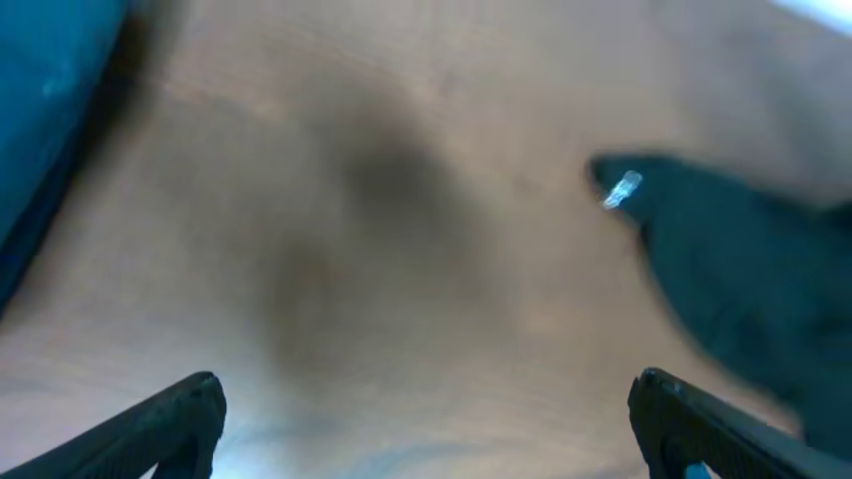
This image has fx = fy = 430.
**Checking: how far is the black fabric seen at (750,253) from my camera right now?**
381 mm

**Which side would I find the black fabric seen at (750,253) on relative to my fingers, left or right?**
Right

